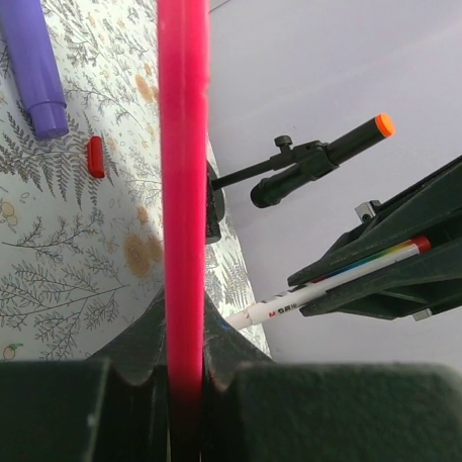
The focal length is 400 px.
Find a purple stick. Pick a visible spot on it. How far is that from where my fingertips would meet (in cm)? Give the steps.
Where the fingertips would meet: at (185, 294), depth: about 14.9 cm
Purple stick: at (33, 62), depth: about 29.3 cm
Ahead = object depth - fingertip depth = 29.3 - 14.9 = 14.4 cm
Right of the fingertips: about -11.5 cm
Down from the fingertips: about -15.5 cm
Total distance = sqrt(ahead^2 + right^2 + down^2) = sqrt(14.4^2 + (-11.5)^2 + (-15.5)^2) = 24.1 cm
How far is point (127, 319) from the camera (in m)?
0.35
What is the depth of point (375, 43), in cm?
69.3
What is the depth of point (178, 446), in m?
0.08
